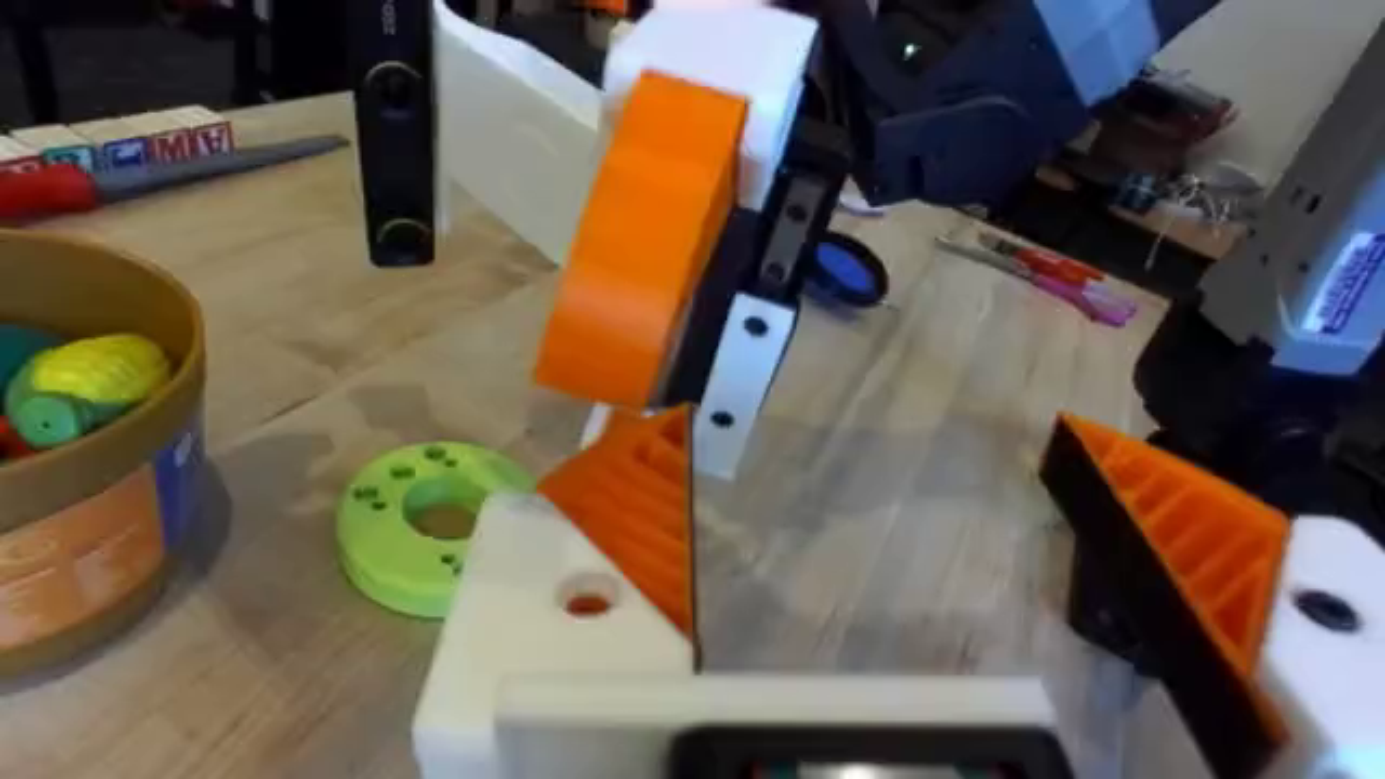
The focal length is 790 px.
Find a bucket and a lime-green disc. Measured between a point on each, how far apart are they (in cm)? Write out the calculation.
Bucket: at (98, 496), depth ≈ 22.9 cm
Lime-green disc: at (416, 496), depth ≈ 34.8 cm
Offset across the image ≈ 5.4 cm
Depth offset = 34.8 - 22.9 = 11.9 cm
Straight-line distance = sqrt(offset across the image^2 + depth offset^2) = sqrt(5.4^2 + 11.9^2) = 13.1 cm
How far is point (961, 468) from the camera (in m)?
0.497
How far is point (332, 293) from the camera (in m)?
0.472
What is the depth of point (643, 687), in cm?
9.2
